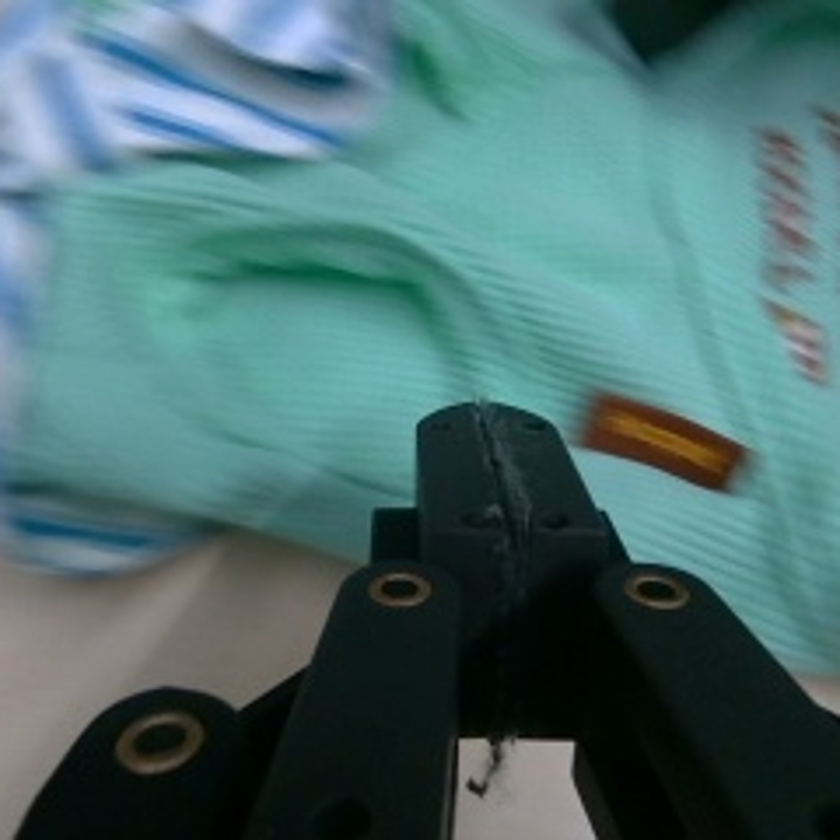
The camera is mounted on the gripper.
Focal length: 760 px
The length of the brown label is about 0.028 m.
distance from the striped cloth at (106,82) to the mint-green cloth at (764,236) is roughly 0.144 m
The camera is separated from the brown label by 0.139 m.
